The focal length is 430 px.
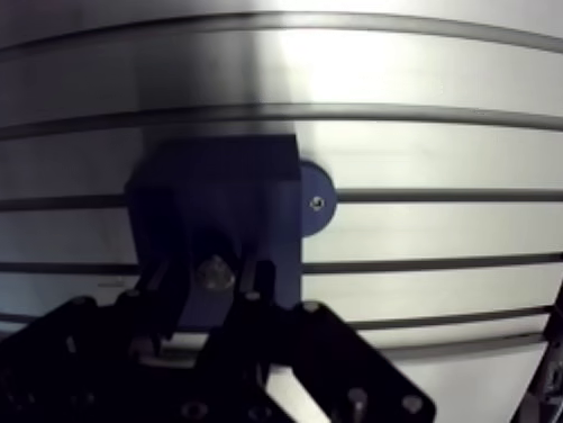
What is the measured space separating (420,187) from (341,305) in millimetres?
96

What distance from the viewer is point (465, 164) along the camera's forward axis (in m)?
0.241

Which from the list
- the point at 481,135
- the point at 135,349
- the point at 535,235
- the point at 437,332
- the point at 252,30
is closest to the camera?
the point at 135,349

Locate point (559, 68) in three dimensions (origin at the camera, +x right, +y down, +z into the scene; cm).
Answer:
(16.8, -8.9, 21.2)

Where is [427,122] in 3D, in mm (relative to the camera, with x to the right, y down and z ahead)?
(83, -51, 232)

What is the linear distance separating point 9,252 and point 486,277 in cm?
34.2

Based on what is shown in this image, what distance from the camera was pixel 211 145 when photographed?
0.719 ft

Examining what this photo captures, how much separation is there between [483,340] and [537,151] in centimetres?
15.6

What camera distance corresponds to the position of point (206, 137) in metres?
0.232

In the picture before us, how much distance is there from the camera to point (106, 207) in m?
0.254

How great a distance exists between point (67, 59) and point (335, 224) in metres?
0.186

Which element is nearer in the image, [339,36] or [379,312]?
[339,36]

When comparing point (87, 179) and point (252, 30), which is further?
point (87, 179)

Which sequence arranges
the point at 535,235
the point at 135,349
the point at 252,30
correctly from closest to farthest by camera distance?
the point at 135,349
the point at 252,30
the point at 535,235

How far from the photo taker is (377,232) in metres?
0.261

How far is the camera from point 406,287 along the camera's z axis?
0.279 meters

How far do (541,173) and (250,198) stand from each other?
0.638 feet

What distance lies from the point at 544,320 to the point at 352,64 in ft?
0.837

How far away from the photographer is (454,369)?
0.300 metres

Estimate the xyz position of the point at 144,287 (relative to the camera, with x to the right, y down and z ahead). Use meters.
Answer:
(-0.051, 0.028, 0.153)

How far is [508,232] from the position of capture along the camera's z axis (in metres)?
0.261

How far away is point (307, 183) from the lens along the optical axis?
229 mm
